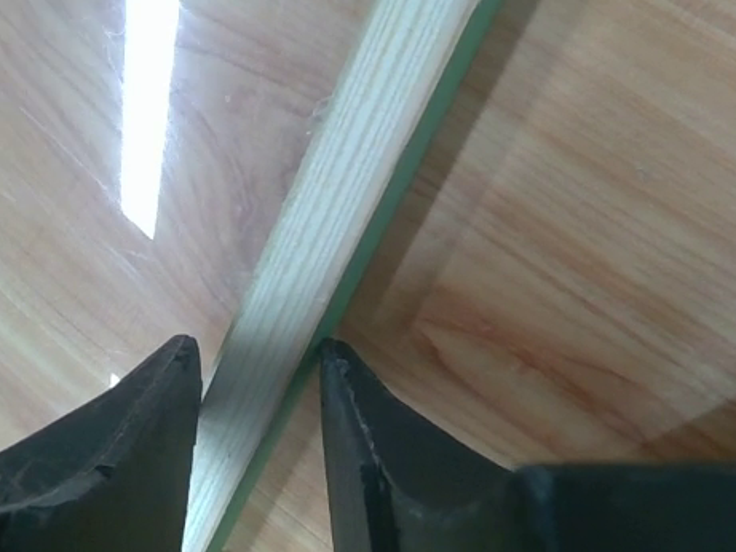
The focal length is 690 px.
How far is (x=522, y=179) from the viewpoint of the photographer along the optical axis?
13.2 cm

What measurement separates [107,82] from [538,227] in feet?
0.331

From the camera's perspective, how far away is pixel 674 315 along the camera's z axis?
0.425 ft

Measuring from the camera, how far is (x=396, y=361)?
0.147m

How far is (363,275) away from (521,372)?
0.037m

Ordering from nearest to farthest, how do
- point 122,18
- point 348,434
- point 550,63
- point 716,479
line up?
point 716,479
point 348,434
point 550,63
point 122,18

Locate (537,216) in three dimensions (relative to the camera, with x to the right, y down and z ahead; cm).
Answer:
(3.1, -1.1, 13.2)

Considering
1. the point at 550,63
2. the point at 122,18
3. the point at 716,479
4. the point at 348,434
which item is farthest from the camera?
the point at 122,18

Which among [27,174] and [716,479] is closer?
[716,479]

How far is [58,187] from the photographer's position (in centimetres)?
16.4

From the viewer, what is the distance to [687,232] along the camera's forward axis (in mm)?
126

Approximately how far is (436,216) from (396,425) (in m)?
0.054

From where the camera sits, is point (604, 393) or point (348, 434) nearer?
point (348, 434)

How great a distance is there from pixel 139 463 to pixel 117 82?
0.098 meters

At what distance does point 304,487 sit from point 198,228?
6.6cm

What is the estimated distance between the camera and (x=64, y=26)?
15.3cm

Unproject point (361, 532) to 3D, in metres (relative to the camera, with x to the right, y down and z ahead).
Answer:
(-0.001, 0.034, 0.092)

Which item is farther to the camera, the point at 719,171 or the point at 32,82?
the point at 32,82

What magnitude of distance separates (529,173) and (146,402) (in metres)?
0.080

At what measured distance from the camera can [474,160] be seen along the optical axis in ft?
0.438

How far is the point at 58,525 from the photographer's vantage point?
0.189ft

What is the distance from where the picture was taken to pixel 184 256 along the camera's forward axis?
0.157 metres

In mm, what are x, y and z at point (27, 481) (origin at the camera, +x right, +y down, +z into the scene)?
(-36, 22, 69)
